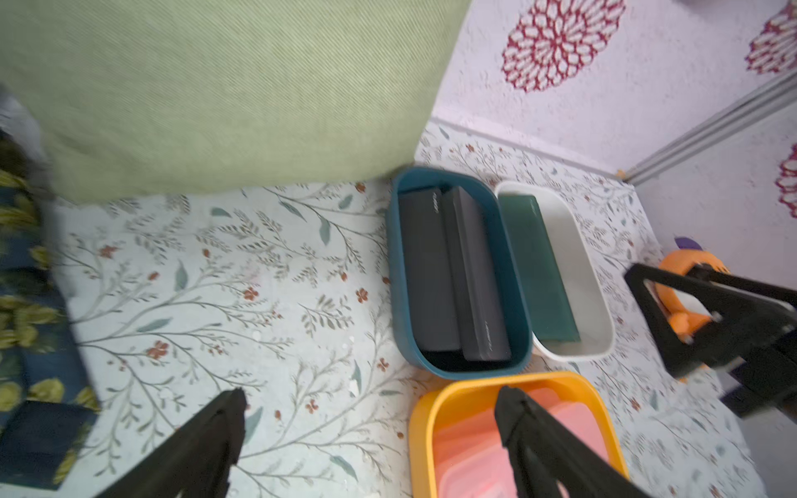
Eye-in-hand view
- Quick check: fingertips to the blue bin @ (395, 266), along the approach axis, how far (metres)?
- 0.212 metres
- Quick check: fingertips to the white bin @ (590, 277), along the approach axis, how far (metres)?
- 0.283 metres
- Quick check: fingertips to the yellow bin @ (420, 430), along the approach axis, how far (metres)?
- 0.098 metres
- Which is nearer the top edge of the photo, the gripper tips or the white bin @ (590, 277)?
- The white bin @ (590, 277)
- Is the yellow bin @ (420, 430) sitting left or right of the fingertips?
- Right
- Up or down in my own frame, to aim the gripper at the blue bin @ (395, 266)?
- Down
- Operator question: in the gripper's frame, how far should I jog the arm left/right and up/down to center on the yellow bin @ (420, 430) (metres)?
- Right by 0.039 metres, down by 0.175 metres
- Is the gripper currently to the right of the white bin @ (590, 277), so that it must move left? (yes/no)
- No
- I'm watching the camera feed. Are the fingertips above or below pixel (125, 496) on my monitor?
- Above
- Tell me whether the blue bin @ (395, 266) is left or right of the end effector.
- Right
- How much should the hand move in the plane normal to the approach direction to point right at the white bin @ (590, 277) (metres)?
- Right by 0.311 metres, down by 0.134 metres
